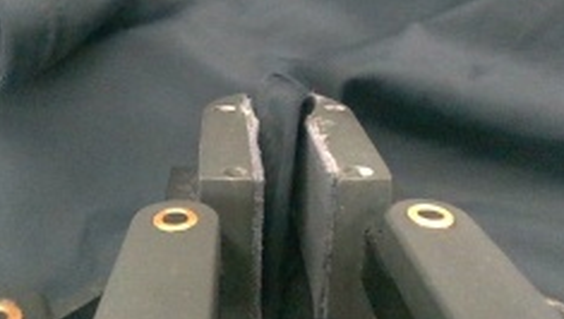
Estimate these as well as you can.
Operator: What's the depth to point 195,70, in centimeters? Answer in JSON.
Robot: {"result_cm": 14.2}
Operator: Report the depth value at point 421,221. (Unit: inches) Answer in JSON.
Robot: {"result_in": 3.0}
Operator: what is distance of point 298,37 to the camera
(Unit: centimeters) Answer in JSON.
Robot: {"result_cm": 15.8}
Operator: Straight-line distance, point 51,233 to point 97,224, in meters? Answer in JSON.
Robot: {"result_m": 0.015}
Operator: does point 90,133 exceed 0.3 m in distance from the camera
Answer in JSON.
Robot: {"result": false}
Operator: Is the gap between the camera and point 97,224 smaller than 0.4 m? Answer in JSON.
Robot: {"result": true}
